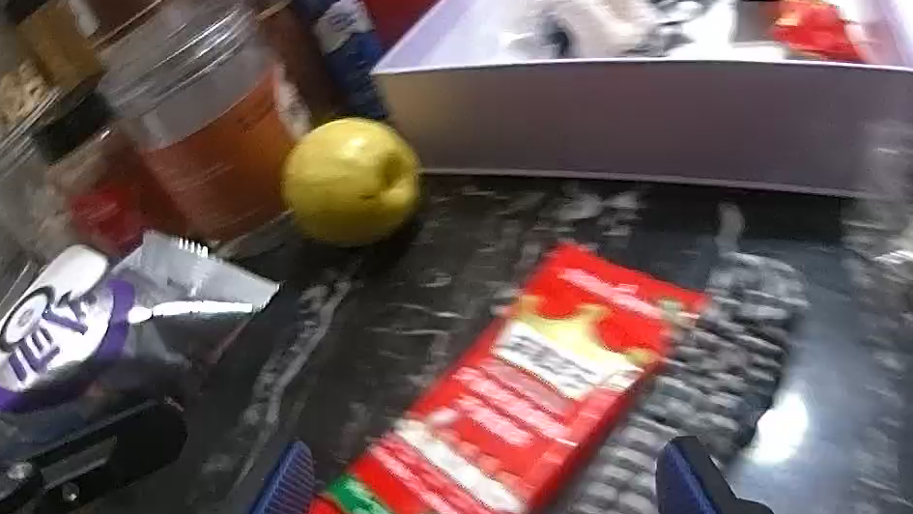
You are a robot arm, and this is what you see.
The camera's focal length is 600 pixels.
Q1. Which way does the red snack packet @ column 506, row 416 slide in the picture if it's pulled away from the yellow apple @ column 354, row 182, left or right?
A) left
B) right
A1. B) right

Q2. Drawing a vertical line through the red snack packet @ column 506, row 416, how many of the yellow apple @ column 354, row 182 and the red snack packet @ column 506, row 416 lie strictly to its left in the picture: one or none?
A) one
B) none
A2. A) one

